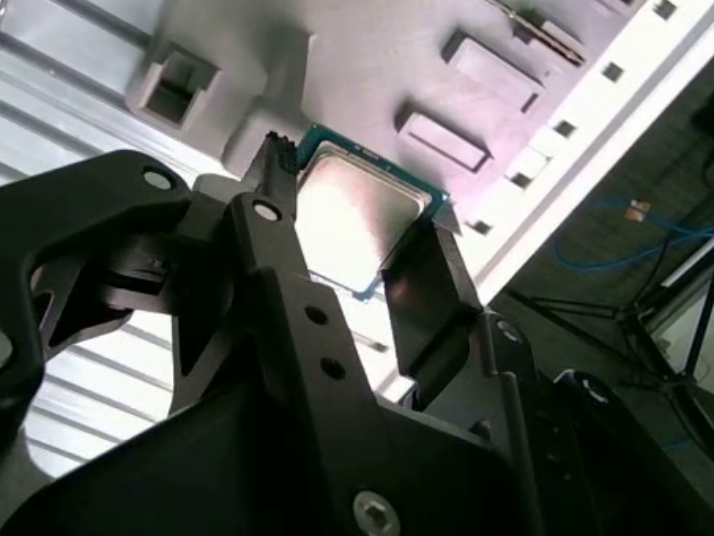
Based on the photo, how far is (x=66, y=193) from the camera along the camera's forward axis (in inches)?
3.62

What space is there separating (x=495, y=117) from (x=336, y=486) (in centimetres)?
33.2

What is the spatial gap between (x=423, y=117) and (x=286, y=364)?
0.296 m

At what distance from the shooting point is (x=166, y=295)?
4.48 inches

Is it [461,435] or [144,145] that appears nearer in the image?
[461,435]

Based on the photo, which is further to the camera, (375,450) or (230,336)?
(230,336)

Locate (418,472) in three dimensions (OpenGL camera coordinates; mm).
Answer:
(8, -27, -84)

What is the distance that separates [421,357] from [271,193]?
0.049m

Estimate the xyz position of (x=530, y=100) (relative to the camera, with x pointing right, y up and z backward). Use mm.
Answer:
(96, 94, -354)

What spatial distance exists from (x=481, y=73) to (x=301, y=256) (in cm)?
27.1

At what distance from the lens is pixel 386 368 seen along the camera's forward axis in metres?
0.485

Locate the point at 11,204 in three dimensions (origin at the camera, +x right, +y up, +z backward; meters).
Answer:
(-0.049, 0.009, -0.084)

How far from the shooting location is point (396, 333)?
0.154m

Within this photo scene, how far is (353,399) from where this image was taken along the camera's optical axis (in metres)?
0.080

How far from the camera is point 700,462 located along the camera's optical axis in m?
1.943

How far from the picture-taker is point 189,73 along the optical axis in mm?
336

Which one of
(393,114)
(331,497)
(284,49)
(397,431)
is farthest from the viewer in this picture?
(393,114)

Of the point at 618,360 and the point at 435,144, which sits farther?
the point at 618,360

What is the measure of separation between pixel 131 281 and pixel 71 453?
19.32 inches

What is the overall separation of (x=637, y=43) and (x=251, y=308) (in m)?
0.341

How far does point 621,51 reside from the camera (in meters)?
0.358

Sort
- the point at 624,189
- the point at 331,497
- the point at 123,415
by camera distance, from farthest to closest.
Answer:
the point at 624,189
the point at 123,415
the point at 331,497

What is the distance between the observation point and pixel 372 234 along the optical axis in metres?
0.160
